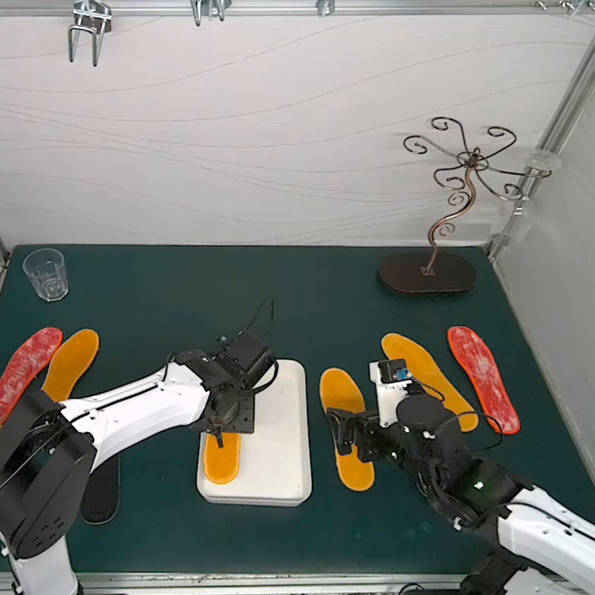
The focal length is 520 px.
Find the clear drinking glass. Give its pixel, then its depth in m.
(45, 266), 1.159 m
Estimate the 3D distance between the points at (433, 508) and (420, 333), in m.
0.529
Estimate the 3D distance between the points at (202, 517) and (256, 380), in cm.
28.6
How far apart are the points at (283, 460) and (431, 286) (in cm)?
53.5
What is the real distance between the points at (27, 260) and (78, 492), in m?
0.739
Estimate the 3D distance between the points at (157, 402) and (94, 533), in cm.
40.8
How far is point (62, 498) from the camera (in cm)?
45.7
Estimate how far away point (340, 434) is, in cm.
75.3
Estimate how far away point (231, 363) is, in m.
0.709
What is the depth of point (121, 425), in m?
0.516
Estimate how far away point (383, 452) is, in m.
0.734
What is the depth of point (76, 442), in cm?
47.2
